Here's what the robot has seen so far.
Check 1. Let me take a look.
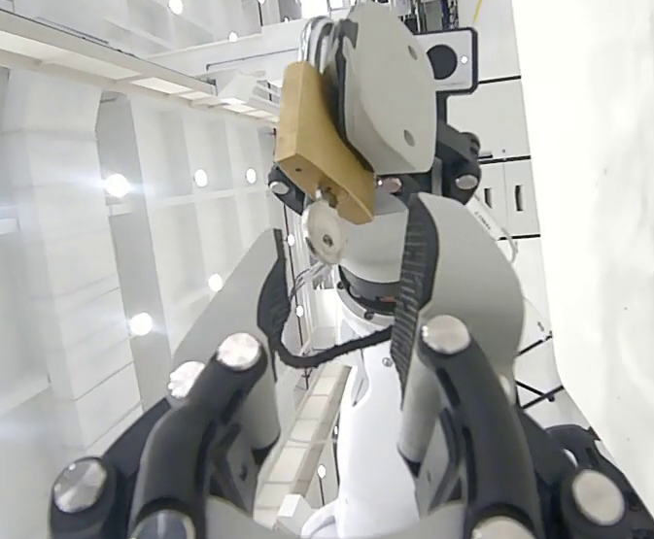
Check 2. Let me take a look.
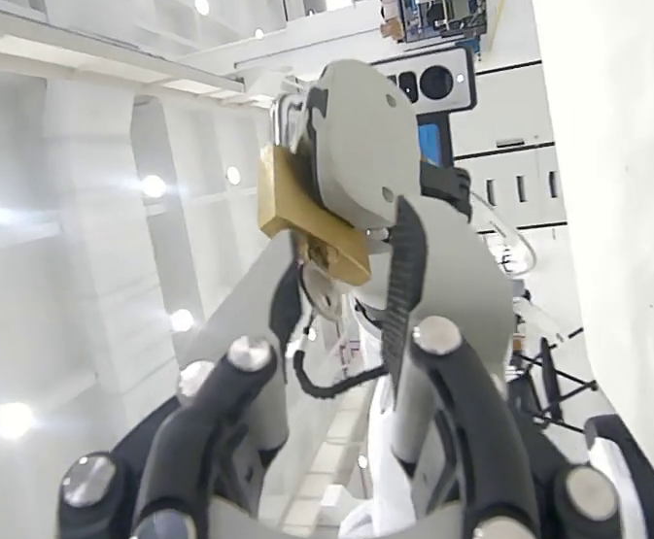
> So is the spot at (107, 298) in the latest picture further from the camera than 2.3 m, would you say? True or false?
True
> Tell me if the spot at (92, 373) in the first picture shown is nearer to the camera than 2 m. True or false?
False
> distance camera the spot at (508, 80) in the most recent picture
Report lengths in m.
2.06 m
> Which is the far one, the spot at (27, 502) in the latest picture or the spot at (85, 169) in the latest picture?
The spot at (85, 169) in the latest picture
